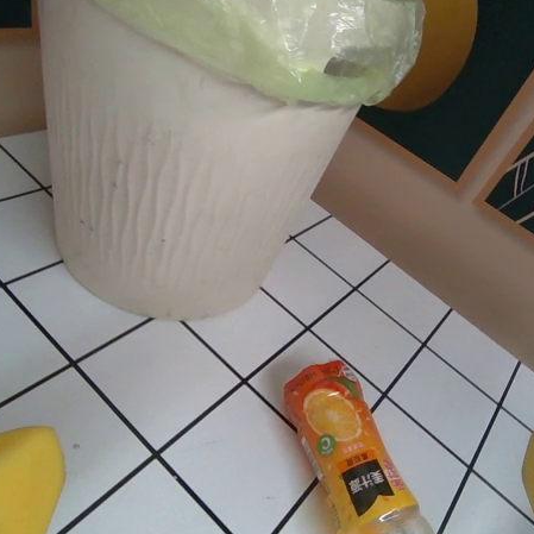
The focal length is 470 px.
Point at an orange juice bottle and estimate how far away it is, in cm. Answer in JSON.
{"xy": [382, 527], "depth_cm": 31.1}
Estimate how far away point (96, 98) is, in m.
0.284
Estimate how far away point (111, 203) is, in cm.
33.9
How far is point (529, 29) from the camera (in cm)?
49.1
